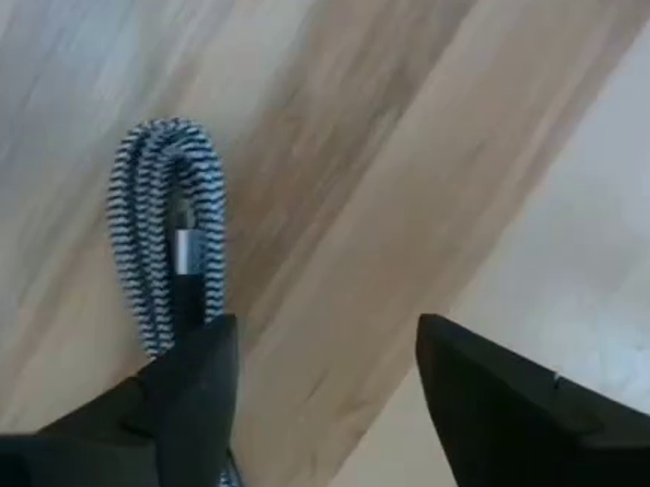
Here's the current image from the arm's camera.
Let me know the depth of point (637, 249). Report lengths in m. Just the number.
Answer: 0.159
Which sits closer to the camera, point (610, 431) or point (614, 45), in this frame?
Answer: point (610, 431)
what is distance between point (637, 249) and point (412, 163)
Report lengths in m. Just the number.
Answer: 0.081
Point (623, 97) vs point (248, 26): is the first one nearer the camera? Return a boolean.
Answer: False
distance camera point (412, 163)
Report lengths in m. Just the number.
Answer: 0.135
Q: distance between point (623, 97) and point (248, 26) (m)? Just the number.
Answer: 0.107
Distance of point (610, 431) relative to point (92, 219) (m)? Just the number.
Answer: 0.113
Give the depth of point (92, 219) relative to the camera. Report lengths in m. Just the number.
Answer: 0.118
